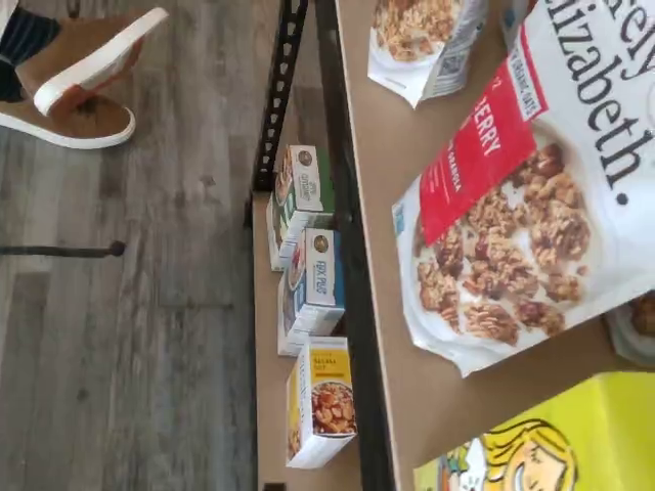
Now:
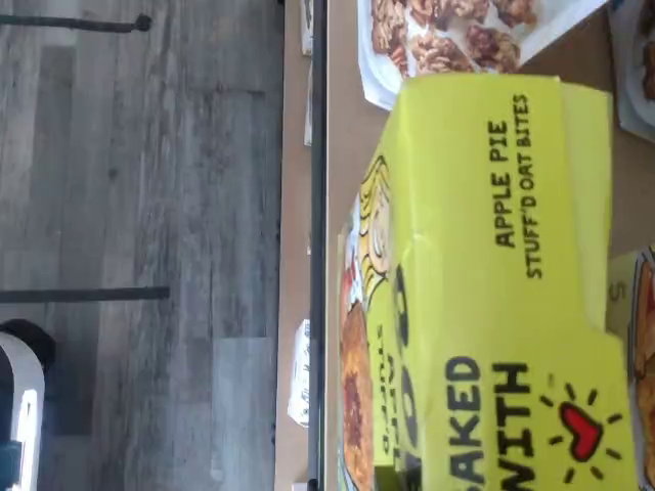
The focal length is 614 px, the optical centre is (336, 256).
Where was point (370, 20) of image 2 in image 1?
[417, 285]
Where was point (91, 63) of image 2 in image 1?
[65, 288]
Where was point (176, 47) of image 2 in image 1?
[149, 269]
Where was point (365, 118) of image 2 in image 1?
[414, 359]
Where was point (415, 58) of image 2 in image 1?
[466, 317]
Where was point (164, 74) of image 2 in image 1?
[137, 293]
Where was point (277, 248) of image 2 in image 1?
[252, 461]
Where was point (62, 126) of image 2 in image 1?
[33, 350]
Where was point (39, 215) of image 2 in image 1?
[2, 444]
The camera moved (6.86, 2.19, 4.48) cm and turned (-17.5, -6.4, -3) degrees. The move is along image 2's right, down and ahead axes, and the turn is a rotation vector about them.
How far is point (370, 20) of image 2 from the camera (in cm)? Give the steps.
In image 1: (417, 285)
Lens distortion: small
Corrected for the turn = (417, 285) rotated by (17.5, 6.4, 3) degrees = (496, 99)
Disparity in x = 496 - 370 = 126 px
Pixels from centre = 496 - 336 = 160 px
Depth = (focal length * move right - pixels from centre * move ahead) / disparity = (614 * 6.86 - 160 * 4.48) / 126 = (4212.04 - 716.8) / 126 = 3495.24 / 126 = 27.7 cm
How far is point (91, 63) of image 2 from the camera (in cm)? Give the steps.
In image 1: (65, 288)
Lens distortion: small
Corrected for the turn = (65, 288) rotated by (17.5, 6.4, 3) degrees = (140, 87)
Disparity in x = 140 - 91 = 49 px
Pixels from centre = 140 - 336 = -196 px
Depth = (focal length * move right - pixels from centre * move ahead) / disparity = (614 * 6.86 - (-196) * 4.48) / 49 = (4212.04 - (-878.08)) / 49 = 5090.12 / 49 = 103.9 cm
